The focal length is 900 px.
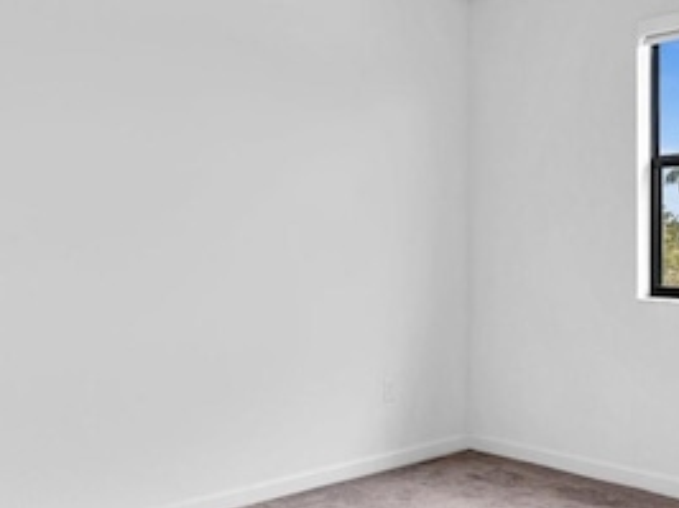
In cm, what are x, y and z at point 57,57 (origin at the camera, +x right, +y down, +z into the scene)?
(-104, -73, 342)

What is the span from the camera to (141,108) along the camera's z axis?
3637 millimetres

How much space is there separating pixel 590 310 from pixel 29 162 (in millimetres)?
2588

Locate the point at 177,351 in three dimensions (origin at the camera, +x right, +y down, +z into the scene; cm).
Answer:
(-65, 40, 375)

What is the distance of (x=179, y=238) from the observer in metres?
3.76

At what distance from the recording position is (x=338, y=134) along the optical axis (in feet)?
14.1

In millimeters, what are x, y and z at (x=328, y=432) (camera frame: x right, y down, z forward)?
(-46, 842, 4274)

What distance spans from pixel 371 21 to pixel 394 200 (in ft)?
2.92

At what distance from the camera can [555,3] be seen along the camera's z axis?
4.42 metres

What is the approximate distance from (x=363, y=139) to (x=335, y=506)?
5.67ft

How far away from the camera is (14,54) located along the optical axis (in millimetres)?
3322

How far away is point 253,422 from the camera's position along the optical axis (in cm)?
400

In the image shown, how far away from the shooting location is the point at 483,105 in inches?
190

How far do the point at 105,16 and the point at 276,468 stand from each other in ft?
6.72

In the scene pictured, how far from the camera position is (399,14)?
4563 millimetres

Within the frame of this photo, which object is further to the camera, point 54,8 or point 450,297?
point 450,297

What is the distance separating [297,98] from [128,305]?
1228 millimetres

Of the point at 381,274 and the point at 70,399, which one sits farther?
the point at 381,274

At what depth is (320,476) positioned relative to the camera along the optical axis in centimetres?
422

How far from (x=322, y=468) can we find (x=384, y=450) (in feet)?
1.32
